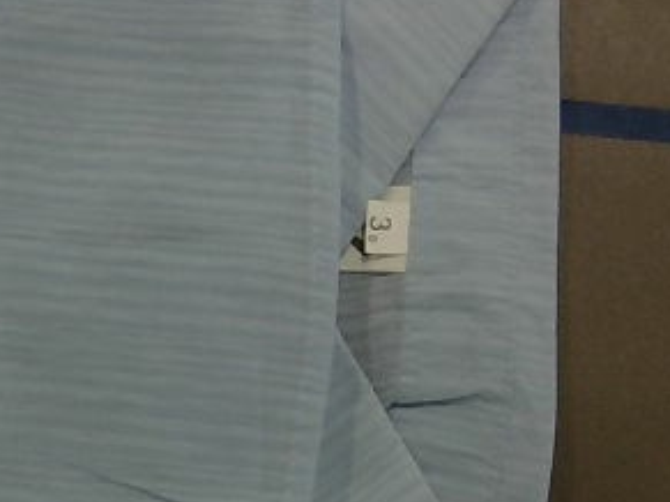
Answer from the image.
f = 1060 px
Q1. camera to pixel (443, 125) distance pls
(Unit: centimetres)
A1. 30.8 centimetres

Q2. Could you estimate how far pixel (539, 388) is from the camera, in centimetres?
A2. 28.9 centimetres

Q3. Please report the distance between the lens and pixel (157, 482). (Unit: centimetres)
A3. 27.7 centimetres

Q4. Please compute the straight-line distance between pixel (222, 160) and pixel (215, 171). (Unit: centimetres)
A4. 0.4 centimetres

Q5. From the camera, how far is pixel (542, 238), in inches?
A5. 11.8 inches

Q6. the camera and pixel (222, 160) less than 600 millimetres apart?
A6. yes

